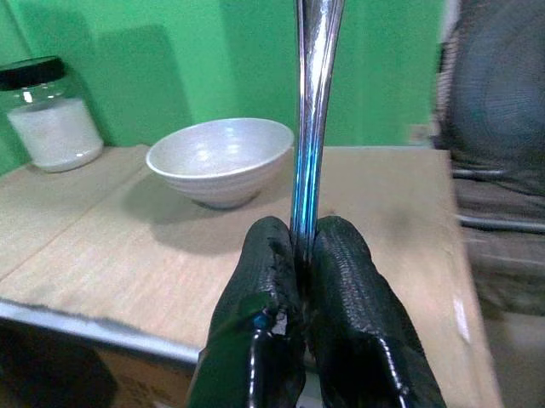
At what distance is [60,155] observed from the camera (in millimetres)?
526

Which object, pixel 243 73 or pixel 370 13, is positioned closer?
pixel 370 13

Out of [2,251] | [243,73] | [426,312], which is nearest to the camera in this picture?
[426,312]

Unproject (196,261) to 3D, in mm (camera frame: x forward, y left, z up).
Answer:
(318, 72, -57)

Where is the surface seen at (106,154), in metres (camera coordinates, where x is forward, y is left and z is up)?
(0.565, 0.275, 0.075)

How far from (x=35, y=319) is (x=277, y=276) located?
1.006 ft

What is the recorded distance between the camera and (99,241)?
0.362 metres

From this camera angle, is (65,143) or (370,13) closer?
(370,13)

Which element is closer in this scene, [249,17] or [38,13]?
[249,17]

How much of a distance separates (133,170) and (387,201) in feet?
1.158

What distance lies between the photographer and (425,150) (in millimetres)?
430

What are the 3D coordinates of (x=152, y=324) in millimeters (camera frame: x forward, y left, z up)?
(265, 93, -96)

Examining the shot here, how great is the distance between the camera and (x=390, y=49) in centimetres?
38.7

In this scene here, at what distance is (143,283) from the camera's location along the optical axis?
0.994 ft

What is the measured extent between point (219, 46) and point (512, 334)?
96.4 centimetres

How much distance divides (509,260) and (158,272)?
0.610m

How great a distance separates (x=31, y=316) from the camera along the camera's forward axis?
288 millimetres

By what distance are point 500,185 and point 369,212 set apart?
0.612m

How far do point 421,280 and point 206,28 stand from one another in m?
0.389

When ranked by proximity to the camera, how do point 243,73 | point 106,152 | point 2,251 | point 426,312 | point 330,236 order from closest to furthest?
point 330,236 < point 426,312 < point 2,251 < point 243,73 < point 106,152

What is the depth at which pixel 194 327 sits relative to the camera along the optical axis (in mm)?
258

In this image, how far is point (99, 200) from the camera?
1.436 ft

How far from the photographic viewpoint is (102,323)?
272 millimetres
